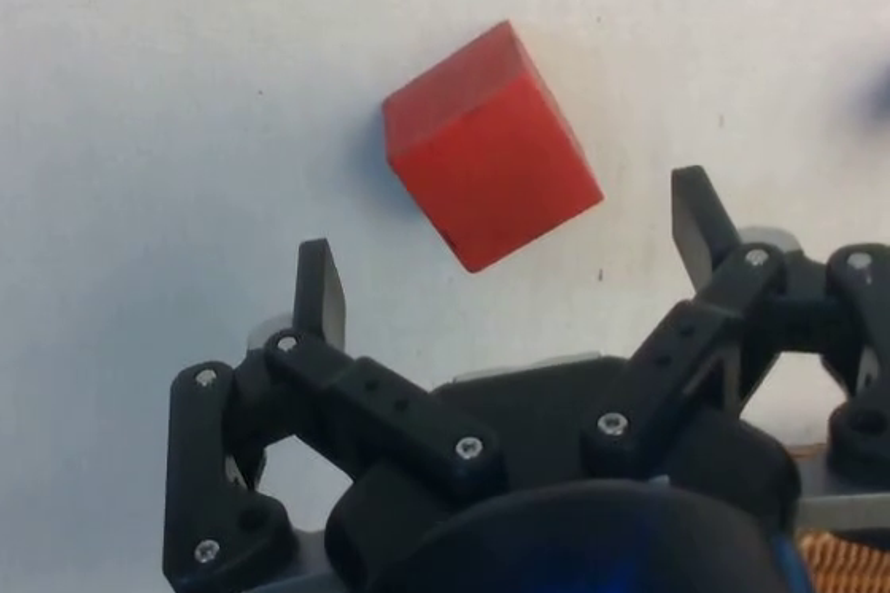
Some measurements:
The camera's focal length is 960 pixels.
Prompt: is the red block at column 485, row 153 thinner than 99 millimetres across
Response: Yes

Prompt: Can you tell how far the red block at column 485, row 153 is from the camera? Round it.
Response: 28 centimetres

